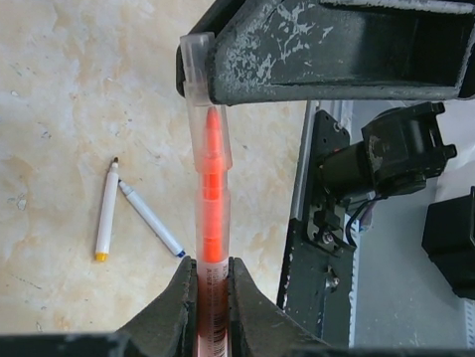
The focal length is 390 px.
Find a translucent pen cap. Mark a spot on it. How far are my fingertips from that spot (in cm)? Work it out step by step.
Where the fingertips would meet: at (215, 268), depth ≈ 14.9 cm
Translucent pen cap: at (206, 115), depth ≈ 9.3 cm
Ahead = object depth - fingertip depth = 9.3 - 14.9 = -5.6 cm
Right of the fingertips ≈ -0.3 cm
Down from the fingertips ≈ -4.4 cm
Total distance = √(ahead² + right² + down²) = √((-5.6)² + (-0.3)² + (-4.4)²) = 7.1 cm
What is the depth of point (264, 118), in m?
0.47
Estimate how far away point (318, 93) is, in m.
0.10
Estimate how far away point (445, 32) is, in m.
0.11
